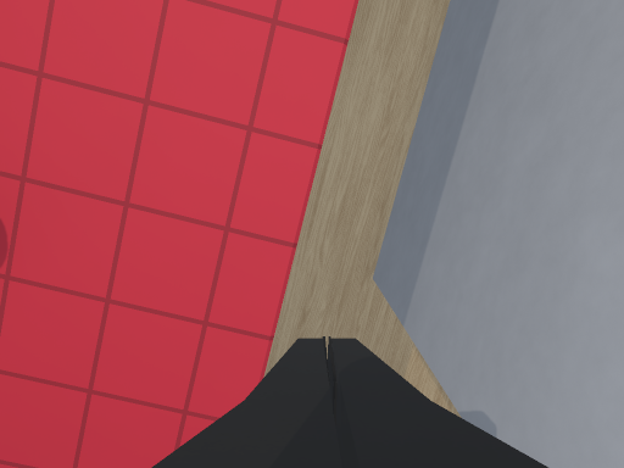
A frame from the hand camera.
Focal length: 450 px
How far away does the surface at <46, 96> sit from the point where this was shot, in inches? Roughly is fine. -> 8 in.
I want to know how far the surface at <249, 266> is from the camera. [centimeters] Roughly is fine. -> 23 cm.
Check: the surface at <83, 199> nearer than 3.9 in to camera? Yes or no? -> No.
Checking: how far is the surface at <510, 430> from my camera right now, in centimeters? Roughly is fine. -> 43 cm.
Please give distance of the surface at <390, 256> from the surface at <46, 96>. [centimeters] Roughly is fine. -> 91 cm.
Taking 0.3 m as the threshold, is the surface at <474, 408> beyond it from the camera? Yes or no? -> Yes.
